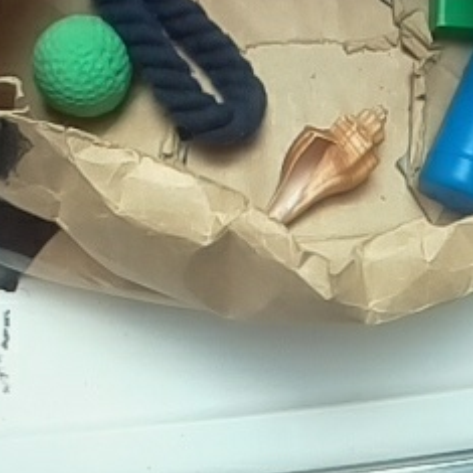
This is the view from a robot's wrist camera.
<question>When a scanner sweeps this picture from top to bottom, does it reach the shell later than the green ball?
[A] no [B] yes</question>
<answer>B</answer>
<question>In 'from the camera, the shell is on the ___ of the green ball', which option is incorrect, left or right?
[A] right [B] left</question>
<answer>B</answer>
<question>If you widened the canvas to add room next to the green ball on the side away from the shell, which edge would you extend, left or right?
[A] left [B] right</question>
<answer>A</answer>
